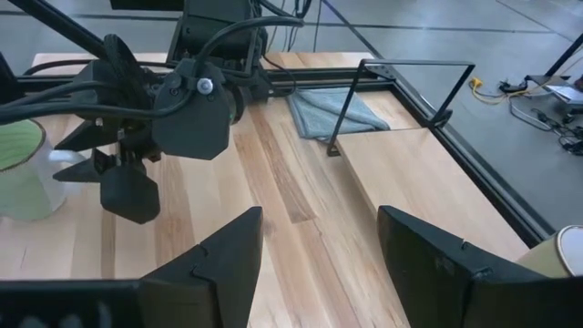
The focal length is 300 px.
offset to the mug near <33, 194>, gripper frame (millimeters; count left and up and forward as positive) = 299, -88, 196
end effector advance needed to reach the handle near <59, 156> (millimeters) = 204
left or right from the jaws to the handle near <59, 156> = left
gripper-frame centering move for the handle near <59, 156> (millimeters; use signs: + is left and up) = 264, -46
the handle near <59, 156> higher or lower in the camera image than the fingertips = higher
